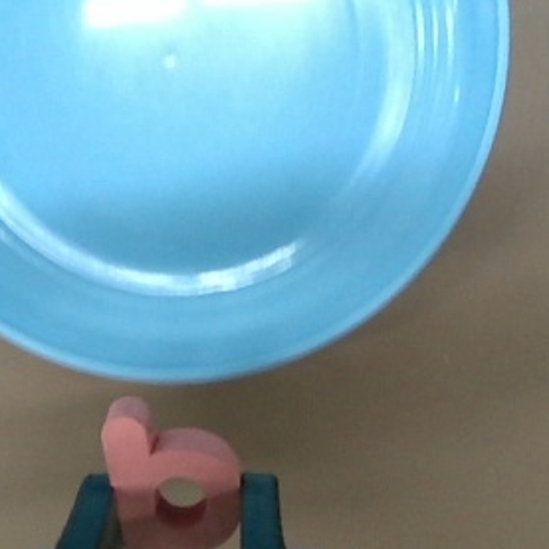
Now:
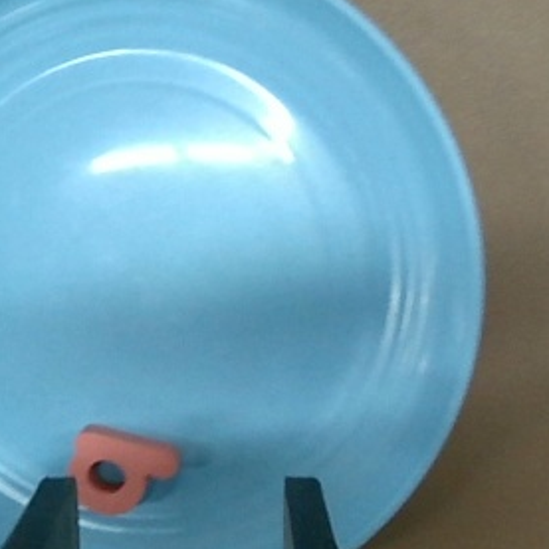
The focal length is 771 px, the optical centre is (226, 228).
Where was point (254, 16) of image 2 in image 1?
out of view
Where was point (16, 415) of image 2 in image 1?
[50, 194]
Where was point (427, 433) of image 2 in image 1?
[449, 211]
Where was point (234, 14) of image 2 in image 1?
out of view
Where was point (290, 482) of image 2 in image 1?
on the gripper
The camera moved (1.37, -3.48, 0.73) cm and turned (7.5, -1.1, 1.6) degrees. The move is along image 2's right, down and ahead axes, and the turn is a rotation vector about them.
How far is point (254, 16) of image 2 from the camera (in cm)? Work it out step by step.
Same point in image 1: out of view, so can't triangulate
Estimated depth: about 22.0 cm
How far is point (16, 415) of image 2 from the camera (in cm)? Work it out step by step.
Same point in image 1: (50, 194)
Lens distortion: small
Without the rotation = (50, 194) rotated by (-7.5, 1.1, -1.6) degrees = (66, 300)
Shift in y = 300 - 415 = -115 px
Pixels from centre = 300 - 228 = 72 px
Depth = (focal length * move down - pixels from centre * move ahead) / shift = (771 * (-3.48) - 72 * 0.73) / (-115) = (-2683.08 - 52.56) / (-115) = -2735.64 / (-115) = 23.8 cm
